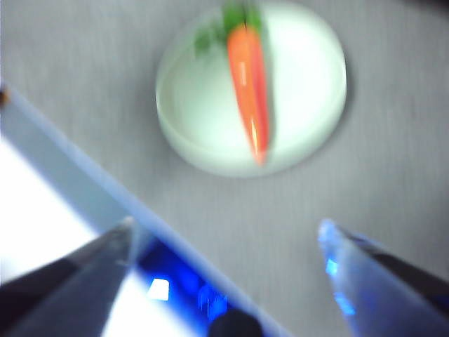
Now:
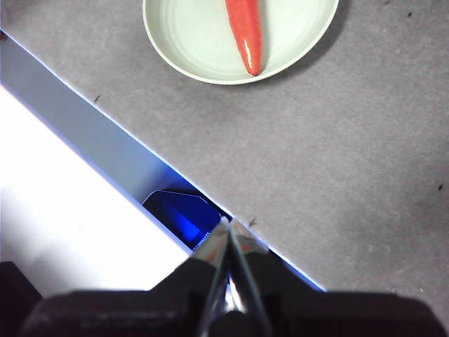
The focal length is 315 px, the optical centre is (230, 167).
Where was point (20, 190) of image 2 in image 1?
[19, 265]
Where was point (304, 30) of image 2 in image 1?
[309, 117]
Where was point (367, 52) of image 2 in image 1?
[372, 141]
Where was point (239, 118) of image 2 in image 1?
[245, 200]
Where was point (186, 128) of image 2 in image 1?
[192, 208]
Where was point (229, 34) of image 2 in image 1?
[237, 117]
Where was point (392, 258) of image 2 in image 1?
out of view
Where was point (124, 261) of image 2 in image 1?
out of view
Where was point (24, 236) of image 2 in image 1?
hidden
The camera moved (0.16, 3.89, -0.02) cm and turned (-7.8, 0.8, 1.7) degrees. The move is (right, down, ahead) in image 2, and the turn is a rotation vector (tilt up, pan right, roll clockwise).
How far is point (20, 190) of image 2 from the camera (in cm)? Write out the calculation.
Match in image 1: (19, 265)
Lens distortion: small
With the camera's turn undone = (19, 265) rotated by (7.8, -0.8, -1.7) degrees = (22, 226)
Shift in y = 226 - 190 = 36 px
Pixels from centre = 226 - 167 = 59 px
Depth = (focal length * move down - pixels from centre * move ahead) / shift = (315 * 3.89 - 59 * (-0.02)) / 36 = (1225.35 - (-1.18)) / 36 = 1226.53 / 36 = 34.1 cm
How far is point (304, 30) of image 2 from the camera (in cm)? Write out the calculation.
Match in image 1: (309, 117)
Lens distortion: small
With the camera's turn undone = (309, 117) rotated by (7.8, -0.8, -1.7) degrees = (305, 70)
Shift in y = 70 - 30 = 40 px
Pixels from centre = 70 - 167 = -97 px
Depth = (focal length * move down - pixels from centre * move ahead) / shift = (315 * 3.89 - (-97) * (-0.02)) / 40 = (1225.35 - 1.94) / 40 = 1223.41 / 40 = 30.6 cm
